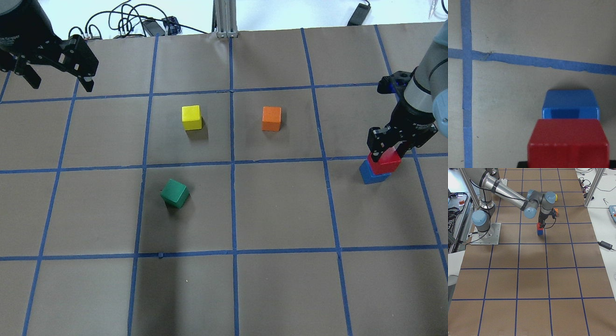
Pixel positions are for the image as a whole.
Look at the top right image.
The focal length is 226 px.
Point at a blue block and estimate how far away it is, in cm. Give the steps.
Pixel: (570, 105)
Edge pixels: (543, 103), (597, 104)
Size in the image = sqrt((597 - 543)^2 + (104 - 103)^2) = 54 px
Actual size: about 4.8 cm
Distance = focal length * actual size / size in the image = 226 * 4.8 / 54 = 20.1 cm
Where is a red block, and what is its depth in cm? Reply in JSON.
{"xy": [567, 160], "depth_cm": 14.2}
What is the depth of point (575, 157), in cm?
14.2
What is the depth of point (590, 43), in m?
0.224
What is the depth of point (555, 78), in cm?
23.7
